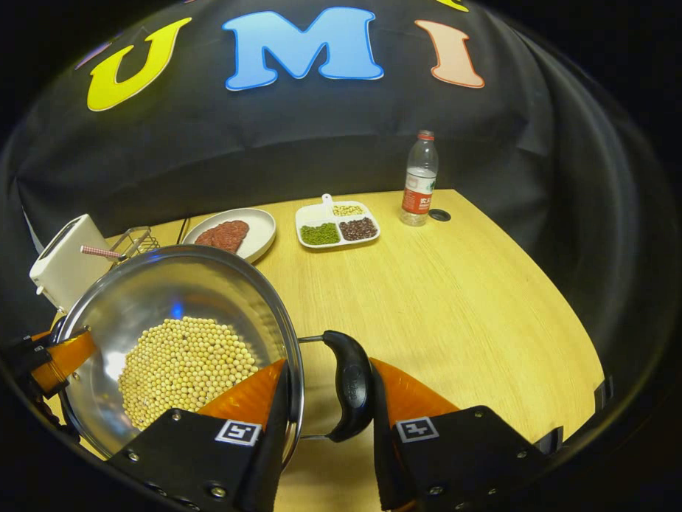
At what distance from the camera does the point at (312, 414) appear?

19.9 cm.

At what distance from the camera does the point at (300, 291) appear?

35.0 cm.

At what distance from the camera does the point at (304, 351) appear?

26.5 cm.

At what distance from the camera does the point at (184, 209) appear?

51.9 cm.

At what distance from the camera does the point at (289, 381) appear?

11.0 cm.

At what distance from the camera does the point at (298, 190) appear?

55.7 cm.

